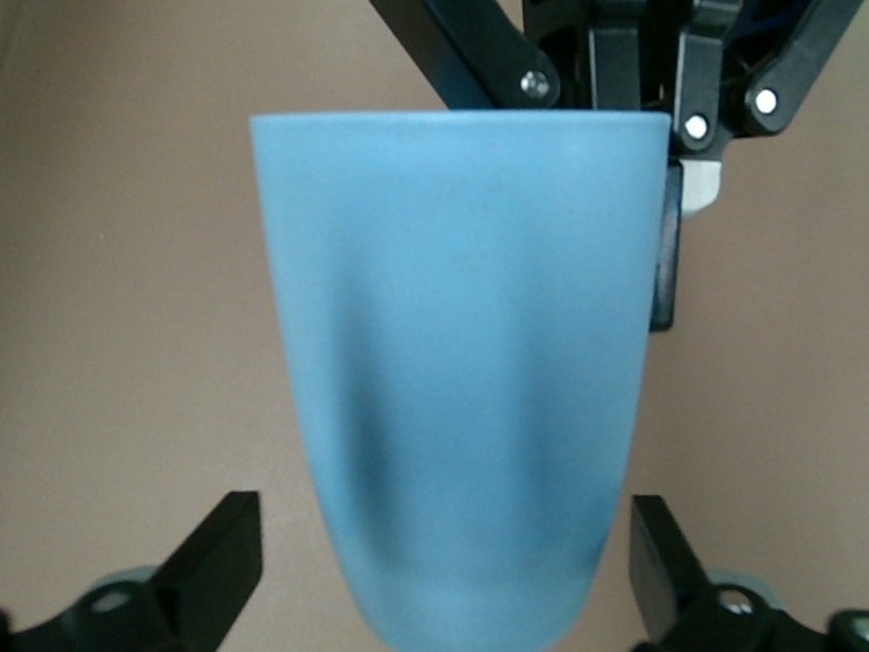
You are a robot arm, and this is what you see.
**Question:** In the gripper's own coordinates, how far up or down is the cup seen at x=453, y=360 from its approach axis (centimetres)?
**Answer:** 5.3 cm up

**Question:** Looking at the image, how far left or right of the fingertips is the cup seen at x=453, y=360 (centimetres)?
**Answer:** 0.5 cm to the right

